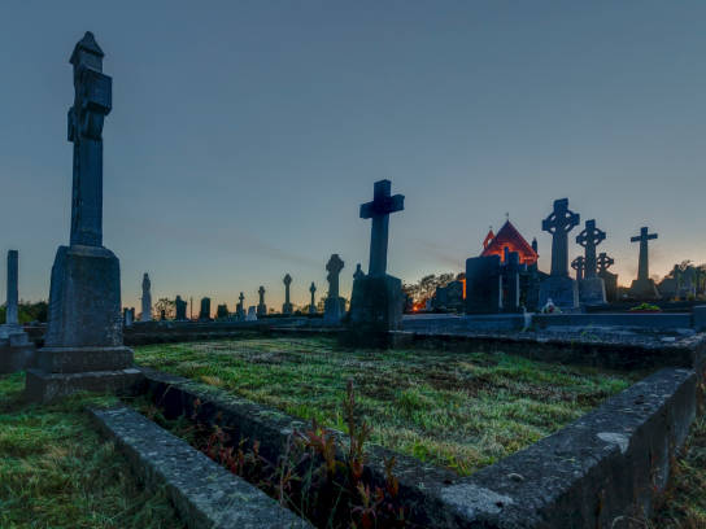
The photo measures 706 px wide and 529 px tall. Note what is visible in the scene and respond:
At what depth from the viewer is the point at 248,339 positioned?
8.61 meters

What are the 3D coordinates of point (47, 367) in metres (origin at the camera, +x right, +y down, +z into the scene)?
(-2.63, 0.89, 3.29)

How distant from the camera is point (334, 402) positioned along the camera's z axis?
2632mm

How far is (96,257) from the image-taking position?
11.9 feet

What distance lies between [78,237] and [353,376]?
2.99m

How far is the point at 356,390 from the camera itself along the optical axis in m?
2.99

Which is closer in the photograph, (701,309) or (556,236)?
(701,309)

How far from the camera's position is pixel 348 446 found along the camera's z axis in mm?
1564

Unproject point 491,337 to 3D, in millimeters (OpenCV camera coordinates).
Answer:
(1922, 1027, 5437)

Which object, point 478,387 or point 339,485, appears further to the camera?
point 478,387

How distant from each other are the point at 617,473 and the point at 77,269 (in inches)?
163

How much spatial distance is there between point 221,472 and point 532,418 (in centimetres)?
182

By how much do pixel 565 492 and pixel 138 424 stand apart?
218 centimetres

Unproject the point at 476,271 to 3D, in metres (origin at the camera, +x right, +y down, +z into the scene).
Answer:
(4.05, 0.25, 12.78)

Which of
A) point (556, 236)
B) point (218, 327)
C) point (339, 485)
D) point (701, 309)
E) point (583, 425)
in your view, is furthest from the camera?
point (556, 236)

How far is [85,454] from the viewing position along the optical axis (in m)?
1.96

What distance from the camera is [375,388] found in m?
3.11

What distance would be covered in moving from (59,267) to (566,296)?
1728 cm

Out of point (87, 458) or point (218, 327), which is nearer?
point (87, 458)

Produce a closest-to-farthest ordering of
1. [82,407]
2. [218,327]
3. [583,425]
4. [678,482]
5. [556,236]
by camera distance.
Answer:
[583,425], [678,482], [82,407], [218,327], [556,236]

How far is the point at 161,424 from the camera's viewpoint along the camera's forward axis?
2747 millimetres

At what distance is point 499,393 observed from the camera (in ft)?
9.92

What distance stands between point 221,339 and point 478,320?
720cm
